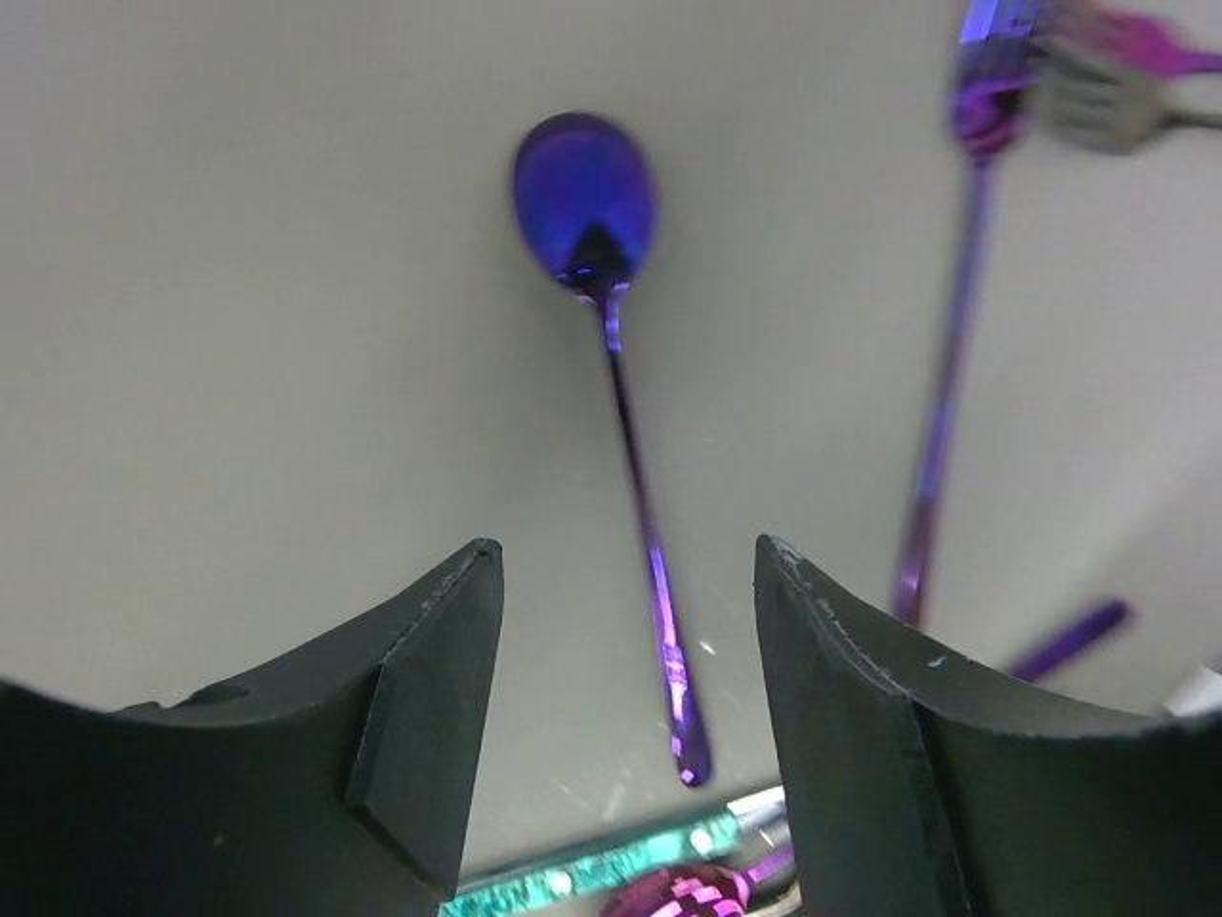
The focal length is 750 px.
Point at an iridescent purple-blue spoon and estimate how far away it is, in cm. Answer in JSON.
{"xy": [583, 182], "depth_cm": 21.0}
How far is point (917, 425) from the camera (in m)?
0.231
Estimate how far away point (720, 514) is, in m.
0.230
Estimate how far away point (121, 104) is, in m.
0.202
